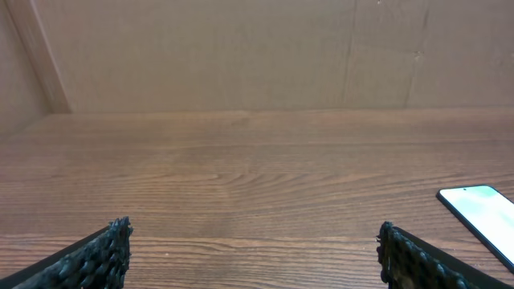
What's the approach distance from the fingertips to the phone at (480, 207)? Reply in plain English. 18.0 centimetres or so.
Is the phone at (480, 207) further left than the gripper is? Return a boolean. false
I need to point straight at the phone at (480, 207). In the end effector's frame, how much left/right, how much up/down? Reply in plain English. Move the gripper 27.3 centimetres to the right and 13.5 centimetres down.
